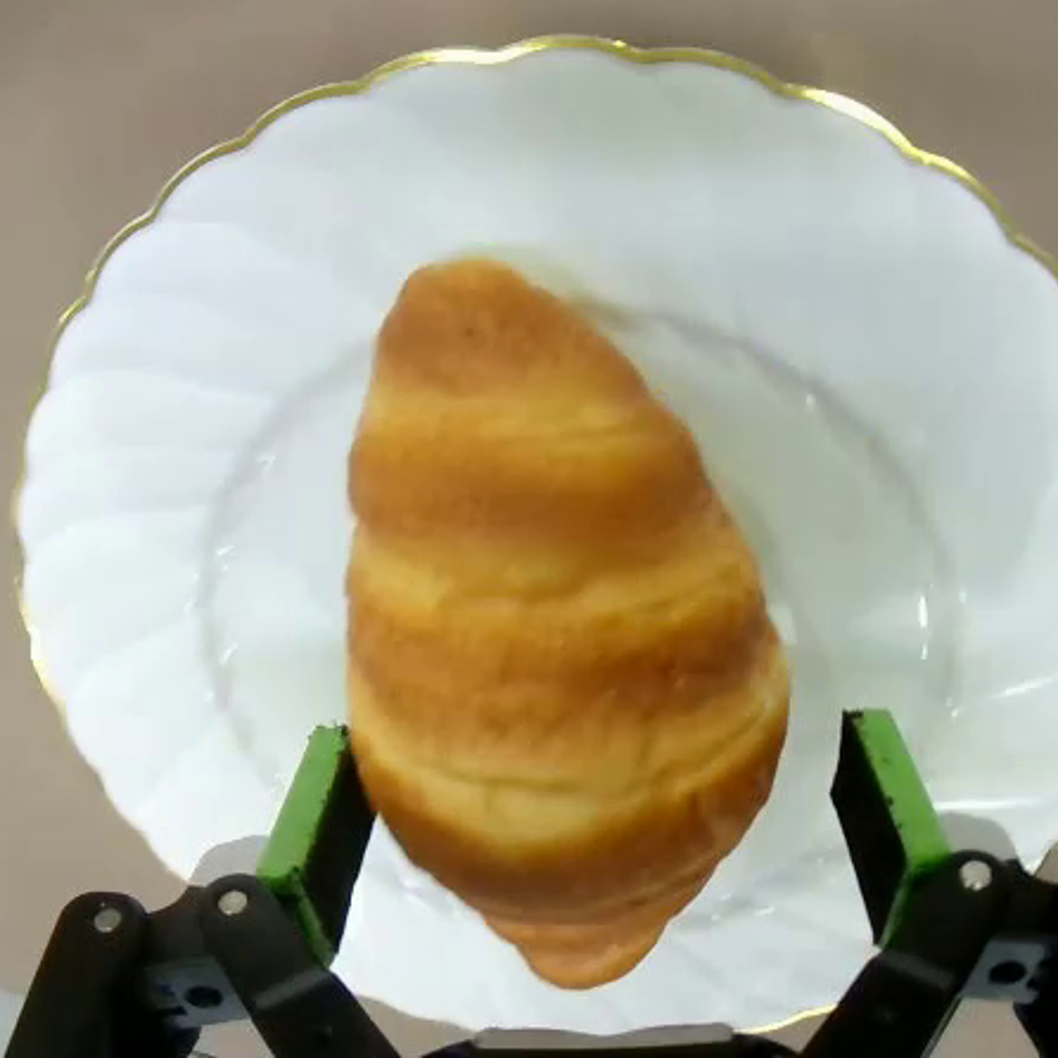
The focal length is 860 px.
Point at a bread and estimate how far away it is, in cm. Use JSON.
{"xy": [556, 608], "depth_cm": 10.7}
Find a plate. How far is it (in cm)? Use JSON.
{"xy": [160, 276], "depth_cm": 12.3}
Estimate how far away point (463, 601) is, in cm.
10.9
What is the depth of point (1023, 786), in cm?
14.8
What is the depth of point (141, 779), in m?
0.174
